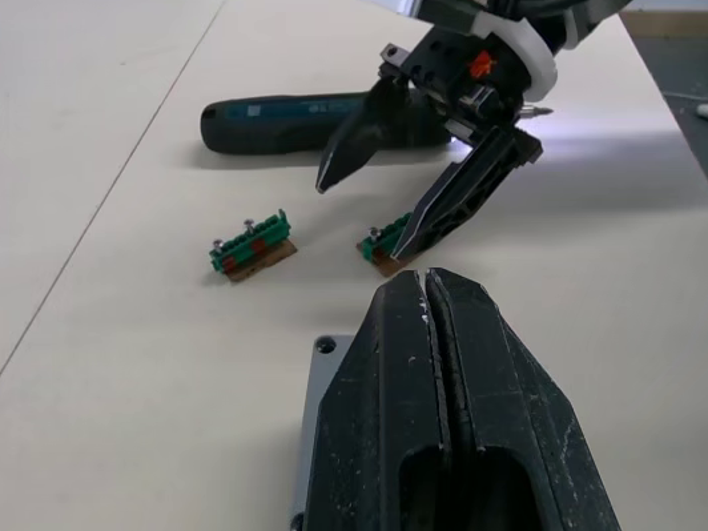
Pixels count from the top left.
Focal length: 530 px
**Give the 3D distance separating pixel 294,109 and pixel 84,249.**
About 162 millimetres apart.

**Please tell me whether pixel 73,224 or pixel 77,497 is farther from the camera.**
Pixel 73,224 is farther.

**Camera distance of pixel 294,109?**
I'd say 353 millimetres.

**Let me know whether pixel 84,249 is farther from the camera than 100 millimetres. Yes or no?**
yes

**Between pixel 164,113 and pixel 264,113, what's closest to the camera?**
Going with pixel 264,113.

